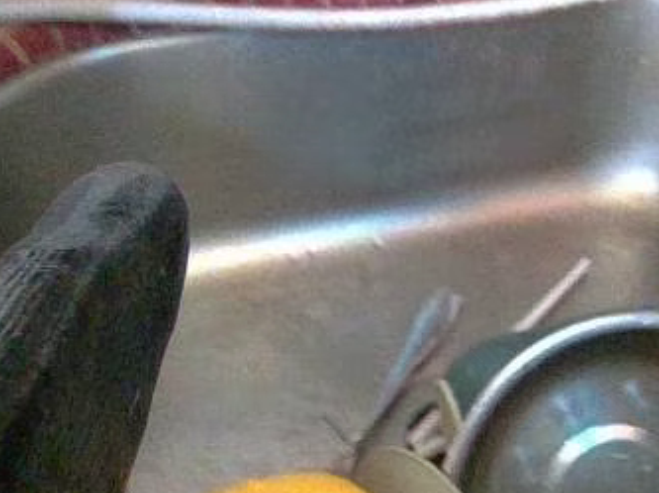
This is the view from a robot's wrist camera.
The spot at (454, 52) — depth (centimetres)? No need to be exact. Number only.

40

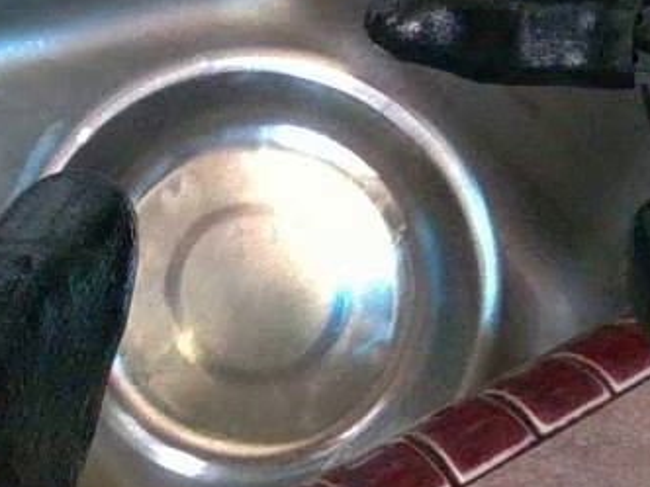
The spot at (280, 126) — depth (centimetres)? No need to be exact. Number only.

41

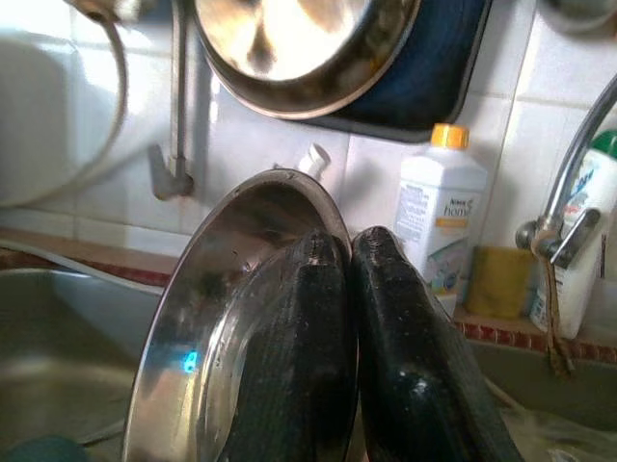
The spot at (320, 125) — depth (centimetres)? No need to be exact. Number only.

49

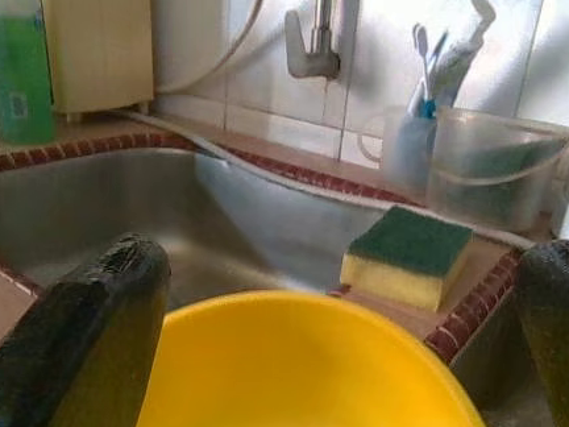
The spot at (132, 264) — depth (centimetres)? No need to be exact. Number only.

9

